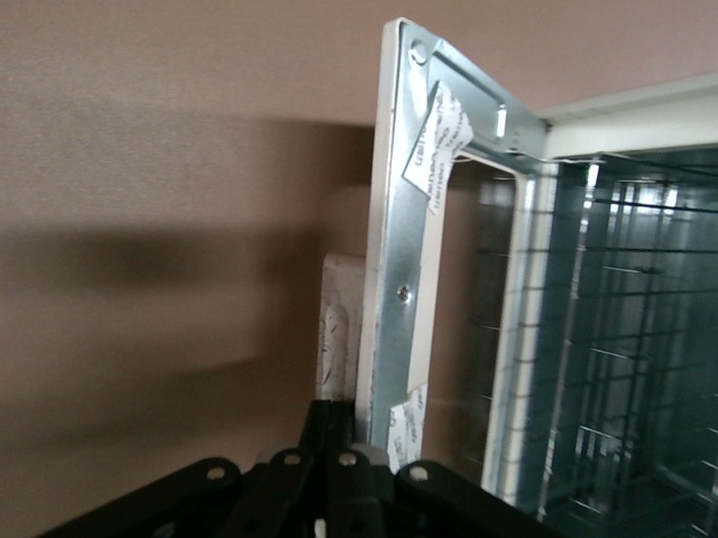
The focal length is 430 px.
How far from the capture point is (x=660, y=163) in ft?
0.81

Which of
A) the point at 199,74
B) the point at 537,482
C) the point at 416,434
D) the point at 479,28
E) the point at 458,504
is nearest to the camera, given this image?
the point at 458,504

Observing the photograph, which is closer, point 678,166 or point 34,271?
point 34,271

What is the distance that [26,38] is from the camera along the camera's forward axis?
172mm

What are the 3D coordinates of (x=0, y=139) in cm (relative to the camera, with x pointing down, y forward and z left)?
(-5.3, 17.3, 14.7)

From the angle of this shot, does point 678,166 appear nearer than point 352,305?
No

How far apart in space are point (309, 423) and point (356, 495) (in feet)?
0.15

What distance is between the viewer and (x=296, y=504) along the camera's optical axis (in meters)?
0.10

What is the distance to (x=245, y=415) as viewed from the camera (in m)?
0.24

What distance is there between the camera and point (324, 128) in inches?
9.18

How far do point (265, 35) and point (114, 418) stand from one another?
0.20 metres

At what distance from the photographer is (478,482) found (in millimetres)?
315

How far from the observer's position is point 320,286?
245 mm

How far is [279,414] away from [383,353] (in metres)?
0.14

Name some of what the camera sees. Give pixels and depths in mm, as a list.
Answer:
- rack (627,359): 316 mm
- pale handle bar (336,324): 163 mm

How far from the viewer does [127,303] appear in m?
0.20

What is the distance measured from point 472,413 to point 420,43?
10.39 inches

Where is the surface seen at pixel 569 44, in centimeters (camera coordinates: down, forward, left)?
(-16.2, 30.7, -14.7)
